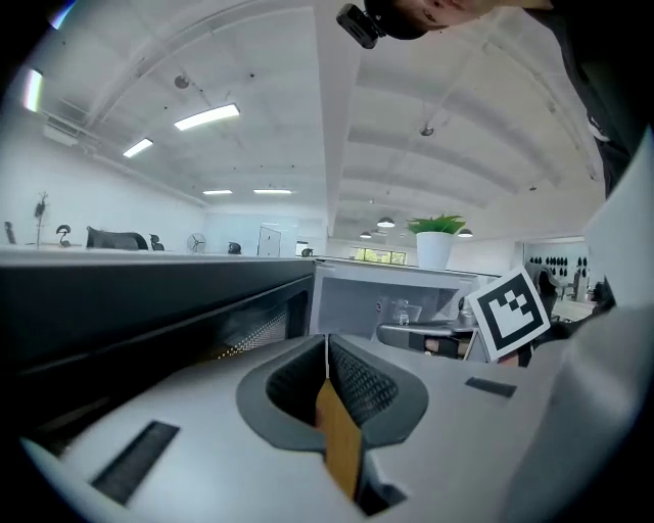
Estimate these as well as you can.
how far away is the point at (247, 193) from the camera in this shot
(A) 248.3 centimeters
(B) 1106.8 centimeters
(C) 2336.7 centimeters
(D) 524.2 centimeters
D
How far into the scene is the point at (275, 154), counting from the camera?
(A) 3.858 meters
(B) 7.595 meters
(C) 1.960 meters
A
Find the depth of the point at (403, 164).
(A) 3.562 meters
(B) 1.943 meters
A
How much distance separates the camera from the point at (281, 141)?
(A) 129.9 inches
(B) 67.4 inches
A
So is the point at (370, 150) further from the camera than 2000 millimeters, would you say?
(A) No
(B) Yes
B
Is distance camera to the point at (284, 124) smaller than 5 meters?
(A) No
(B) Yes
B
